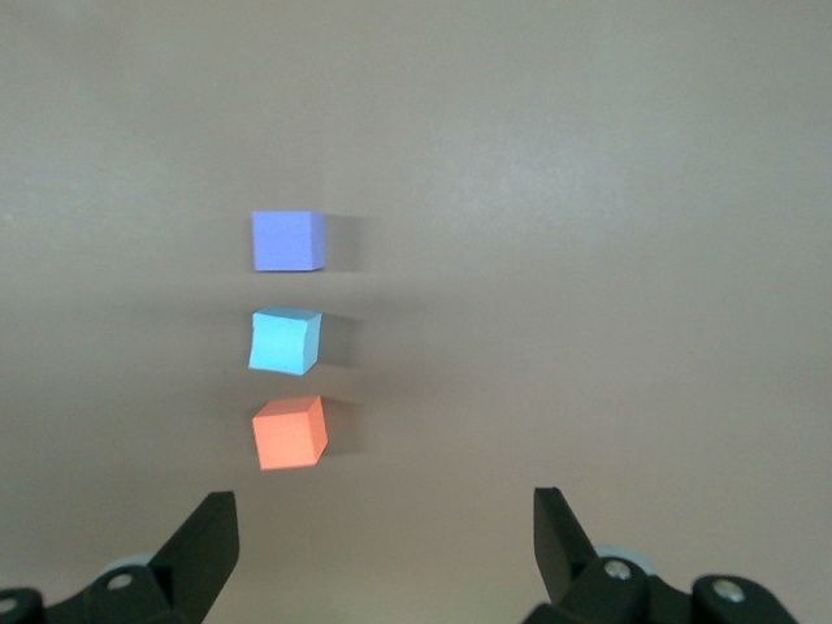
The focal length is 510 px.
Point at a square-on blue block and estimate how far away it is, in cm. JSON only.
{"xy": [287, 332], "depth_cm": 52.4}
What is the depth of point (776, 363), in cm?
57.0
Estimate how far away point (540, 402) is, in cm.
59.1
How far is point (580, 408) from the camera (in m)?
0.59
